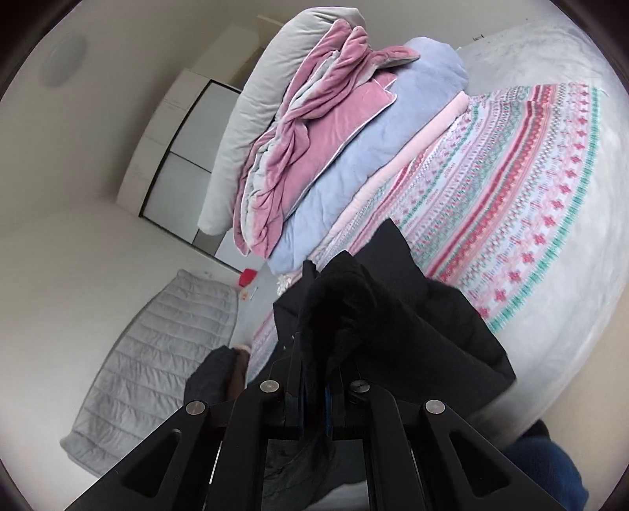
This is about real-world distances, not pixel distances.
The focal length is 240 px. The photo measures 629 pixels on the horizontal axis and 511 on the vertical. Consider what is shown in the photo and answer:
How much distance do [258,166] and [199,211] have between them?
79.42 inches

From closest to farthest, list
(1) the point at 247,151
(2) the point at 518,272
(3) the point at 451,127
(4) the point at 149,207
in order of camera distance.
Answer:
1. (2) the point at 518,272
2. (3) the point at 451,127
3. (1) the point at 247,151
4. (4) the point at 149,207

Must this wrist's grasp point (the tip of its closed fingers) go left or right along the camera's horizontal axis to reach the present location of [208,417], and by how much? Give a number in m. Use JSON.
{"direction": "left", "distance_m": 0.036}

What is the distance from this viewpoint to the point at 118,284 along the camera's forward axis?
4.500ft

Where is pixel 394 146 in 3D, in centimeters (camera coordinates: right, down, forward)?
(20.0, -32.7, 53.3)

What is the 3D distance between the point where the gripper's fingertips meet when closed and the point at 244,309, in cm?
161.7

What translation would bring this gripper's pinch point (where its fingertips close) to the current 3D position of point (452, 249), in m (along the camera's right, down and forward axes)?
(0.206, -0.074, 0.196)

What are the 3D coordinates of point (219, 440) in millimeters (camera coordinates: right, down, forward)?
(-32, 56, 63)

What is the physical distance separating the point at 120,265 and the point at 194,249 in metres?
1.002

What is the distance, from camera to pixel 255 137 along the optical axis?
633 millimetres

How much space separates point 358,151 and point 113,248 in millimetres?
2219

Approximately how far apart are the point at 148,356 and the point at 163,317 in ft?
1.247

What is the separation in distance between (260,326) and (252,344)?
3.71 inches

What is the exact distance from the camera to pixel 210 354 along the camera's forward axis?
924 millimetres

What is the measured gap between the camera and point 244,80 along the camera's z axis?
5.950 feet

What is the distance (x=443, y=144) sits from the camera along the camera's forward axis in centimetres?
46.4

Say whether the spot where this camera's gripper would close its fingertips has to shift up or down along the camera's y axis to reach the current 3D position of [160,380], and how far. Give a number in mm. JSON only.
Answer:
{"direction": "down", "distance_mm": 490}

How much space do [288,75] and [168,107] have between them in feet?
7.850

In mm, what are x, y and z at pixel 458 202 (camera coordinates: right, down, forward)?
(249, -126, 357)

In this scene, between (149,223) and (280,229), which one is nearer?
(280,229)

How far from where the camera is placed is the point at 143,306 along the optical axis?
4.452 ft

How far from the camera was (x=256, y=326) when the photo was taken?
1.190m

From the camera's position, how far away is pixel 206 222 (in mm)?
868

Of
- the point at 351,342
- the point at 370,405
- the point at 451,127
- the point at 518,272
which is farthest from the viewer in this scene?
the point at 451,127

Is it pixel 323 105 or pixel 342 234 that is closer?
pixel 323 105

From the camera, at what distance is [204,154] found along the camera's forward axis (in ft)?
6.834

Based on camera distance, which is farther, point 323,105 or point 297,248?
point 297,248
